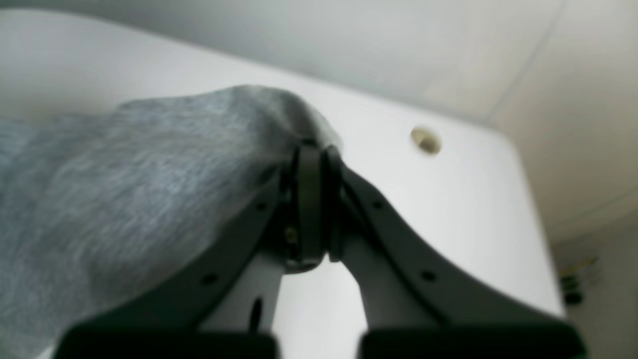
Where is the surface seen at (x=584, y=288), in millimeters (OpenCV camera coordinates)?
(1224, 502, 1237)

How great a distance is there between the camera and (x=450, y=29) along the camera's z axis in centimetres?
49.5

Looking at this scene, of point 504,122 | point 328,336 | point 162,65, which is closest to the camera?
point 328,336

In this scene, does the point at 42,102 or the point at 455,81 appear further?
the point at 455,81

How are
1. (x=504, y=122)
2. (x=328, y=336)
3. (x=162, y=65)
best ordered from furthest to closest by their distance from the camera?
1. (x=504, y=122)
2. (x=162, y=65)
3. (x=328, y=336)

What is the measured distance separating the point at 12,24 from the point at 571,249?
2.026m

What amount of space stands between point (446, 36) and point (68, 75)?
0.642m

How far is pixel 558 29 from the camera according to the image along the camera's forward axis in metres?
0.472

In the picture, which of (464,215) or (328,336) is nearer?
(328,336)

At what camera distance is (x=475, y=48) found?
0.517 meters

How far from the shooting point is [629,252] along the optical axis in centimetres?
111.8

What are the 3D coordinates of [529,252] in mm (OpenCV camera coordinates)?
(388, 133, 500)

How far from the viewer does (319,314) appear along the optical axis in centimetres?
35.6

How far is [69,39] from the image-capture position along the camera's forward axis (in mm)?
455

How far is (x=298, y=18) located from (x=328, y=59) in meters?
0.097

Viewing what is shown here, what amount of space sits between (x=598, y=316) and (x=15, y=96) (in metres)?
1.972

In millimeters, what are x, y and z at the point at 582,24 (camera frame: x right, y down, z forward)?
(453, -268, 461)

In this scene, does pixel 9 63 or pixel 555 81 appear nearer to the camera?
pixel 9 63

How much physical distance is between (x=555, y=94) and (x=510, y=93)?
0.307 feet

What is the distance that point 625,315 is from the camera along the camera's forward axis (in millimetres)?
1092

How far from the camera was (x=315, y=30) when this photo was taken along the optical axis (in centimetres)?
51.5

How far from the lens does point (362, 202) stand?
86 mm

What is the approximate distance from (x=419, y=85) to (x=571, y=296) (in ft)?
4.659
